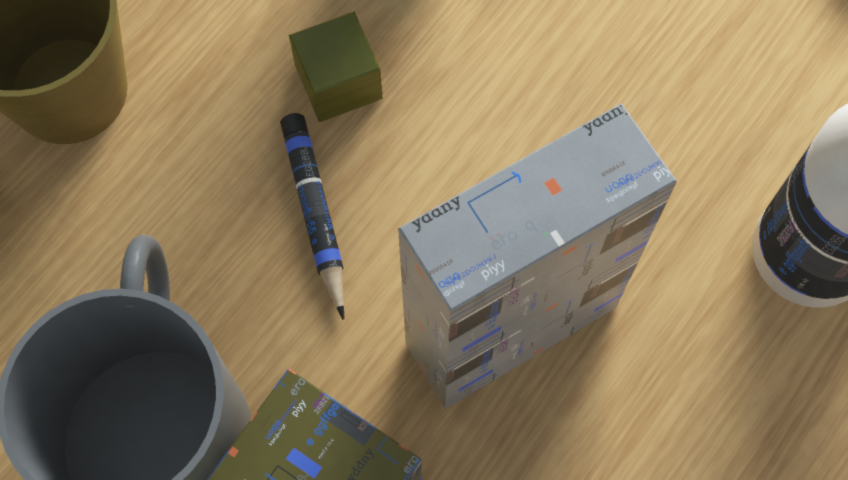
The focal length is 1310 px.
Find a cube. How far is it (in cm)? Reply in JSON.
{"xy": [336, 66], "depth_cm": 64.2}
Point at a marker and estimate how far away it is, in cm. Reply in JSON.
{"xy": [314, 206], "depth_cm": 64.2}
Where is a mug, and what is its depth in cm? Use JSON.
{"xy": [119, 386], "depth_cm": 62.1}
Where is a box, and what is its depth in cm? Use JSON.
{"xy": [529, 253], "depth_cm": 47.0}
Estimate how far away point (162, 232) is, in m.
0.65
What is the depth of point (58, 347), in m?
0.56
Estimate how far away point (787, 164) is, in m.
0.66
